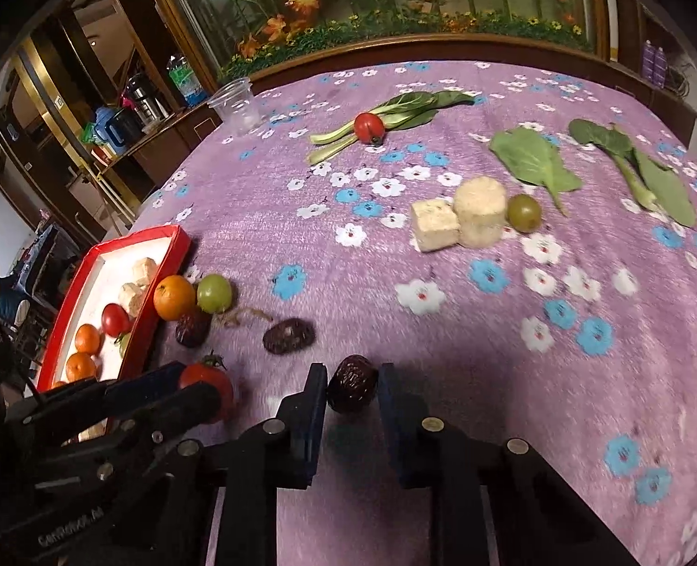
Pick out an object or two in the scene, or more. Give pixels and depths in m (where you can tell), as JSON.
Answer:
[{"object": "green grape", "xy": [524, 213], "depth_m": 0.146}, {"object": "wrinkled dark red date", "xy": [352, 384], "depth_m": 0.116}, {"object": "clear plastic cup", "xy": [236, 105]}]

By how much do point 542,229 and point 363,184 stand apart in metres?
0.142

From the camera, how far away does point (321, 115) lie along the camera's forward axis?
0.346m

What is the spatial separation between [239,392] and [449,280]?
0.449 feet

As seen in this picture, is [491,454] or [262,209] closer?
[491,454]

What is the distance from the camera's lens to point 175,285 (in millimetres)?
186

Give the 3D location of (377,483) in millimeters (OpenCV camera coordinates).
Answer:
(13, 90, 105)

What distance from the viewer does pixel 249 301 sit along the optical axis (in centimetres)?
18.5

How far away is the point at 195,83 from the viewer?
97.8 centimetres

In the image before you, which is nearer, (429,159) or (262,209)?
(429,159)

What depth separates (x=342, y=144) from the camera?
27.0 centimetres

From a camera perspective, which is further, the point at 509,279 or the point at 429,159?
the point at 429,159

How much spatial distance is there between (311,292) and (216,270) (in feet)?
0.306

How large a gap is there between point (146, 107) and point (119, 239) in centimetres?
162.2

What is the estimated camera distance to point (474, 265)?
15.5 cm

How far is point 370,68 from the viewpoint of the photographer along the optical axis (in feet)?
1.448

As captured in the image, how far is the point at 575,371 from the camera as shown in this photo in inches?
4.11

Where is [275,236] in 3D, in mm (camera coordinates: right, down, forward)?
(-57, -36, 216)
